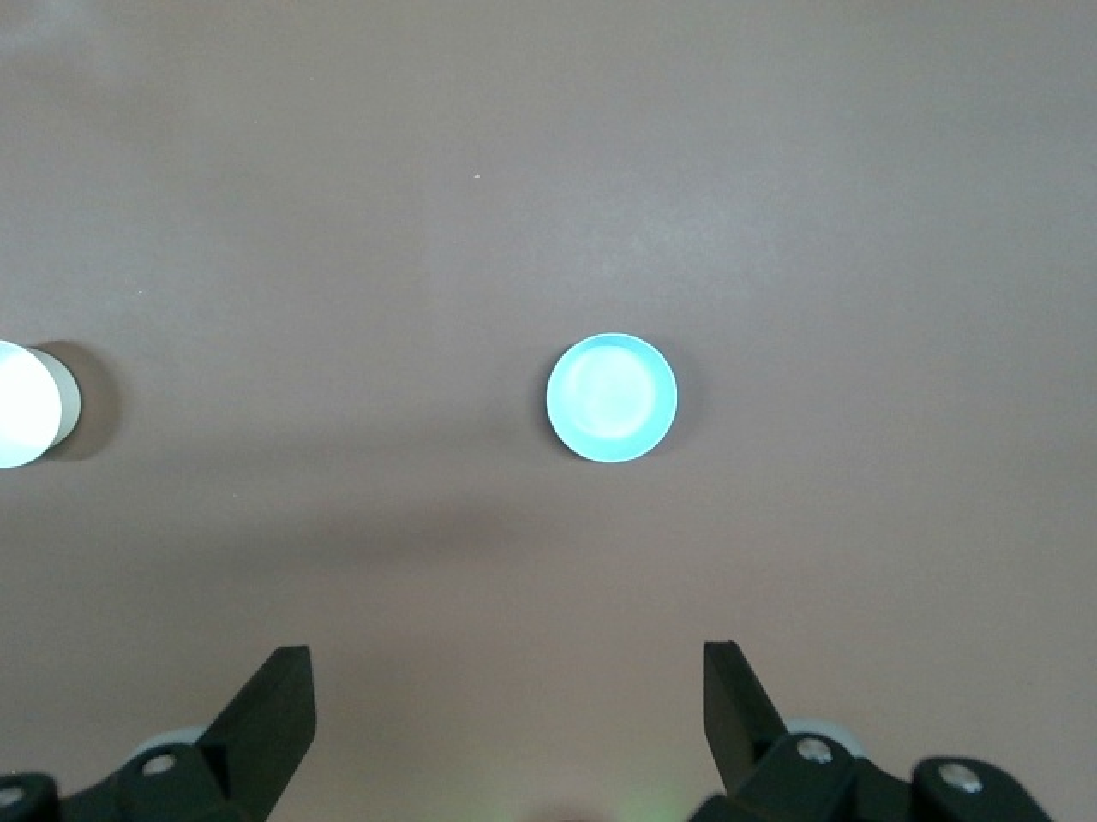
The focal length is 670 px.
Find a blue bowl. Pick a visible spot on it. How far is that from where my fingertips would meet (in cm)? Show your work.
Where the fingertips would meet: pixel (509, 654), depth ≈ 16.4 cm
Blue bowl: pixel (611, 384), depth ≈ 64.0 cm
Forward = object depth − fingertip depth = 64.0 − 16.4 = 47.6 cm
Right of the fingertips ≈ 6.7 cm
Down from the fingertips ≈ -8.8 cm
Total distance = √(forward² + right² + down²) = √(47.6² + 6.7² + (-8.8)²) = 48.9 cm
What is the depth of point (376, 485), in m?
0.665
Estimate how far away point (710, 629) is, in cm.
68.6
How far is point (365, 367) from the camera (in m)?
0.647
